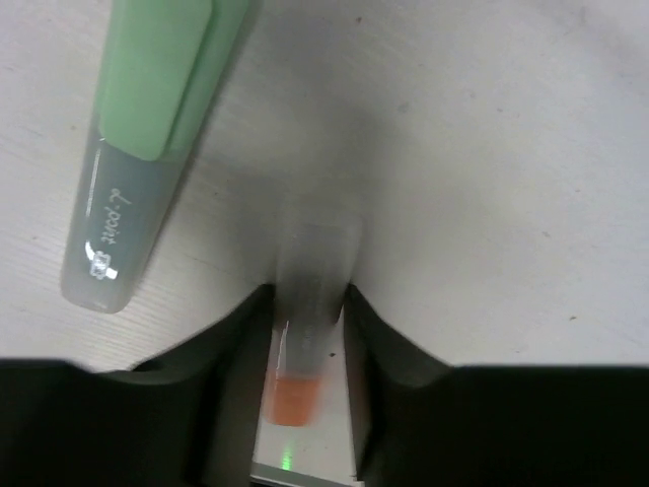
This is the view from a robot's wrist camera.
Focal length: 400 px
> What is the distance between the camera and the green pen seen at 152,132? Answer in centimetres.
9.1
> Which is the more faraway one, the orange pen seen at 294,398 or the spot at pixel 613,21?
orange pen seen at 294,398
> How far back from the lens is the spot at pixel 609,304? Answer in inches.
6.0
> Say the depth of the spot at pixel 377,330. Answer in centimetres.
9.9
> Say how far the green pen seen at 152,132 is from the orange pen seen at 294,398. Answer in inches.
4.7
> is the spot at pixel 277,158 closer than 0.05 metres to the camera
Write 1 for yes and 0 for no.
0
